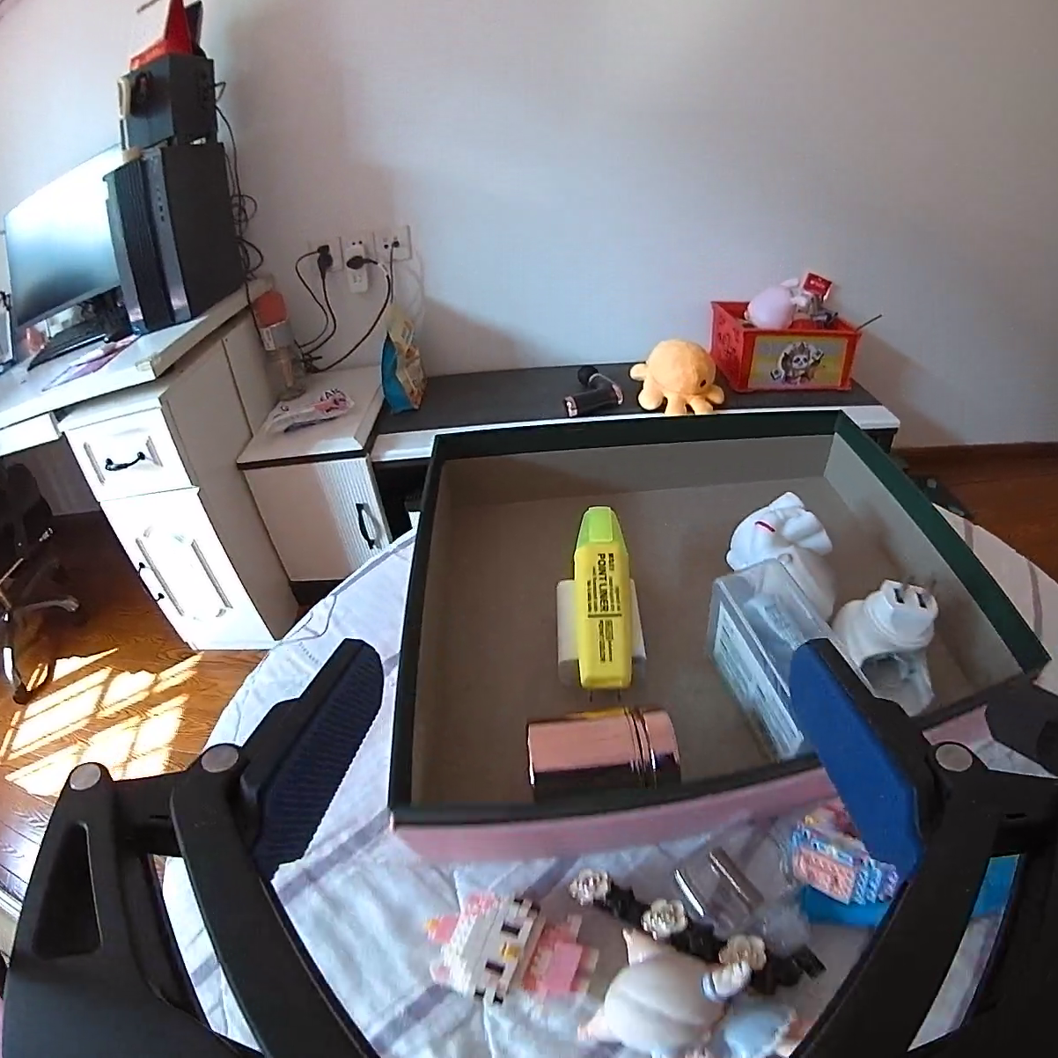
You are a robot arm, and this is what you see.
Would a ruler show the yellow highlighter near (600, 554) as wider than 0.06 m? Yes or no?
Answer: No
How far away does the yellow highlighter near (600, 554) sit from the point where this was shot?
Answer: 26 cm
